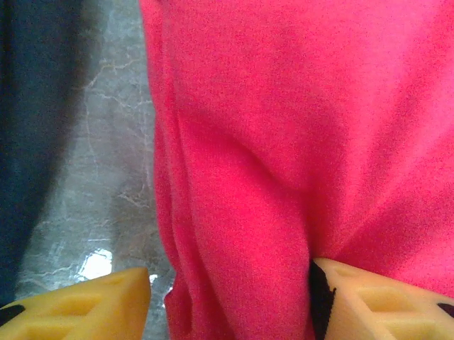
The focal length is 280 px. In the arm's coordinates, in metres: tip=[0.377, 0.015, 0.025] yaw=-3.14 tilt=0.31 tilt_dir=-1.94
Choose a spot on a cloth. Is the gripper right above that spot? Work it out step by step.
Cloth: pixel (305, 142)
Going straight down, the gripper lands at: (227, 273)
Gap right in the picture ≈ 0.024 m
Gap up in the picture ≈ 0.044 m
Picture right, in the arm's axes = (cos(yaw), sin(yaw)) = (cos(-3.14), sin(-3.14)) = (-1.000, -0.002)
Picture up, in the arm's axes = (-sin(yaw), cos(yaw)) = (0.002, -1.000)
Move = gap right × picture right + gap up × picture up = 0.024 × (-1.000, -0.002) + 0.044 × (0.002, -1.000) = (-0.024, -0.044) m
Target = tip + move = (0.377, 0.015) + (-0.024, -0.044) = (0.353, -0.029) m
Distance to move = √((-0.024)² + (-0.044)²) = 0.050 m
Lined up (within 0.02 m)? 0.050 ≥ 0.02, so no
